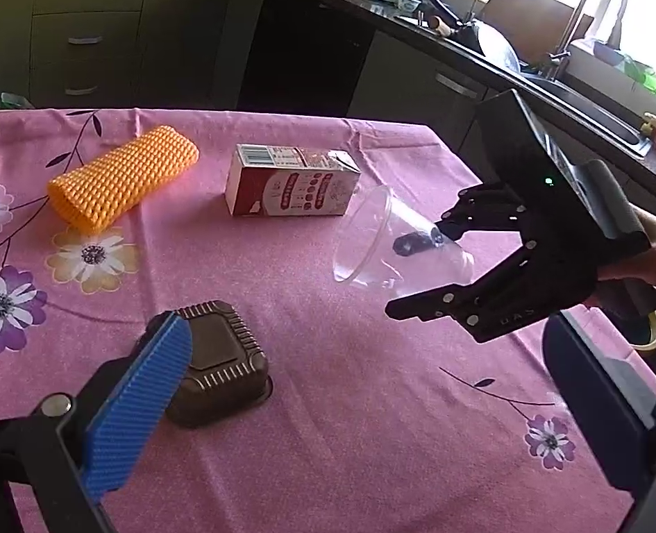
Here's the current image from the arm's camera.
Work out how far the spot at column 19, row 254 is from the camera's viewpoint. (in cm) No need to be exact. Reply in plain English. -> From where the picture was taken, the spot at column 19, row 254 is about 26 cm away.
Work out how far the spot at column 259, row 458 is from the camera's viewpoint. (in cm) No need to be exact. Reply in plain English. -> From where the picture was taken, the spot at column 259, row 458 is about 22 cm away.
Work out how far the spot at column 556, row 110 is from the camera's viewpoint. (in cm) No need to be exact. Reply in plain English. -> From where the picture was taken, the spot at column 556, row 110 is about 80 cm away.
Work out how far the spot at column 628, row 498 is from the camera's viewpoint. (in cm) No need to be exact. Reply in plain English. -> From where the picture was taken, the spot at column 628, row 498 is about 23 cm away.
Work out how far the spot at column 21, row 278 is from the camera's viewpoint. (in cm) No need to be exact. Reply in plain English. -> From where the picture was taken, the spot at column 21, row 278 is about 24 cm away.
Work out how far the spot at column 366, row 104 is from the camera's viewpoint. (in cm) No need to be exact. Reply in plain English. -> From where the picture was taken, the spot at column 366, row 104 is about 121 cm away.
